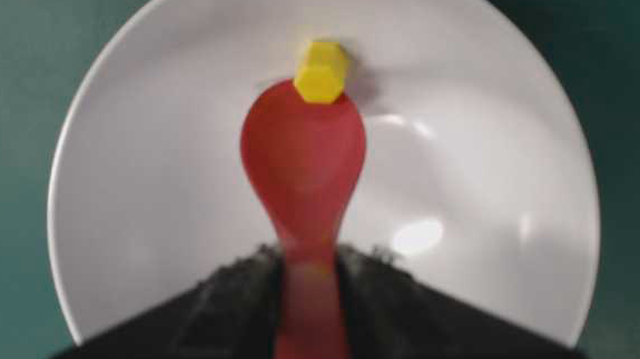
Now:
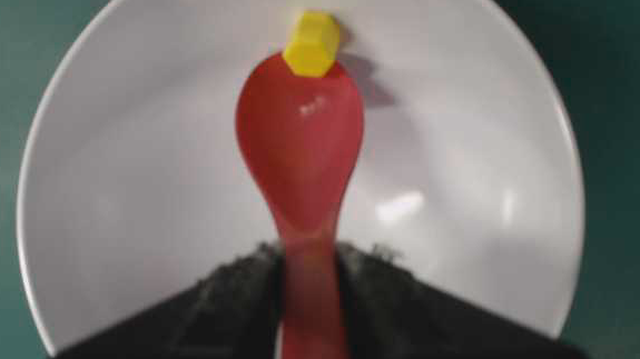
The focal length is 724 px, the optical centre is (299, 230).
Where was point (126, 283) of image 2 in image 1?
[154, 276]
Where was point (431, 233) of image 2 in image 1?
[455, 241]
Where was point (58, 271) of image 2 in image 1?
[90, 266]
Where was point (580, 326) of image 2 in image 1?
[592, 334]
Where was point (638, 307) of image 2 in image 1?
out of view
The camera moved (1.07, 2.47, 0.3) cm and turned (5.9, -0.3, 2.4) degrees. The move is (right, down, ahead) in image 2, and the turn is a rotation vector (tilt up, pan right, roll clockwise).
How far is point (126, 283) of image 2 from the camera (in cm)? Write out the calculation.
In image 1: (154, 276)
Lens distortion: small
Without the rotation = (154, 276) rotated by (-5.9, 0.3, -2.4) degrees = (160, 358)
Disparity in y = 358 − 283 = 75 px
Pixels from centre = 358 − 230 = 128 px
Depth = (focal length × move down − pixels from centre × move ahead) / disparity = (724 × 2.47 − 128 × 0.3) / 75 = (1788.28 − 38.4) / 75 = 1749.88 / 75 = 23.3 cm
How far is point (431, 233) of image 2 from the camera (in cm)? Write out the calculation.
In image 1: (455, 241)
Lens distortion: small
Without the rotation = (455, 241) rotated by (-5.9, 0.3, -2.4) degrees = (462, 309)
Disparity in y = 309 − 233 = 76 px
Pixels from centre = 309 − 230 = 79 px
Depth = (focal length × move down − pixels from centre × move ahead) / disparity = (724 × 2.47 − 79 × 0.3) / 76 = (1788.28 − 23.7) / 76 = 1764.58 / 76 = 23.2 cm
